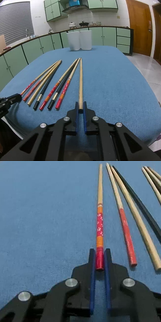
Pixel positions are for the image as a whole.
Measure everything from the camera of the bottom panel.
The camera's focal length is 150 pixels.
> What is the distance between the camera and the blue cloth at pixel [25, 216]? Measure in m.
In this image, the depth of the blue cloth at pixel [25, 216] is roughly 0.178 m.
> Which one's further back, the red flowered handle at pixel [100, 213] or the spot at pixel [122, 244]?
Of the two, the red flowered handle at pixel [100, 213] and the spot at pixel [122, 244], the farther is the red flowered handle at pixel [100, 213].
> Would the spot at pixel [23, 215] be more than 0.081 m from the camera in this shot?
yep
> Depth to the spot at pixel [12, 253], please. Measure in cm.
The z-distance from the camera to the spot at pixel [12, 253] is 14.3 cm.
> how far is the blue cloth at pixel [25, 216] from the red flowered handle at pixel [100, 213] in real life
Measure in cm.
The straight-line distance between the red flowered handle at pixel [100, 213] and the blue cloth at pixel [25, 216] is 9.2 cm.
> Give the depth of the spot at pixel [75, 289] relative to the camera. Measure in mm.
Measured from the camera, the spot at pixel [75, 289] is 77 mm away.
